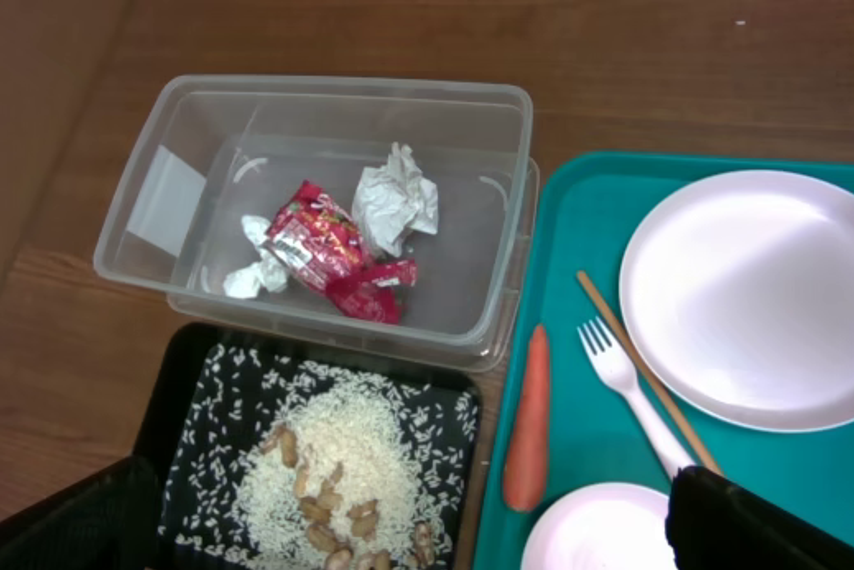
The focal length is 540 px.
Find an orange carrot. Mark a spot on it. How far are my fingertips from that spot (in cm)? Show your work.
Where the fingertips would meet: at (411, 487), depth ≈ 9.5 cm
Orange carrot: at (530, 439), depth ≈ 36.8 cm
Ahead = object depth − fingertip depth = 36.8 − 9.5 = 27.3 cm
Right of the fingertips ≈ 7.9 cm
Down from the fingertips ≈ 6.3 cm
Total distance = √(ahead² + right² + down²) = √(27.3² + 7.9² + 6.3²) = 29.1 cm
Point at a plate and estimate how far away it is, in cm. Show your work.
Location: (779, 305)
Edge pixels: (776, 172), (776, 430)
Size in the image = 430 − 172 = 258 px
Actual size ≈ 18.4 cm
Distance from the camera = focal length × actual size / size in the image = 540 × 18.4 / 258 = 38.5 cm
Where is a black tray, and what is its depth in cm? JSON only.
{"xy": [186, 562], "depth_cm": 42.3}
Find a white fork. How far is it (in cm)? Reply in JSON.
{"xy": [609, 361], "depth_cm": 38.4}
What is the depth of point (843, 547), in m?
0.06
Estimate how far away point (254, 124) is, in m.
0.48
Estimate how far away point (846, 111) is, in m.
0.41
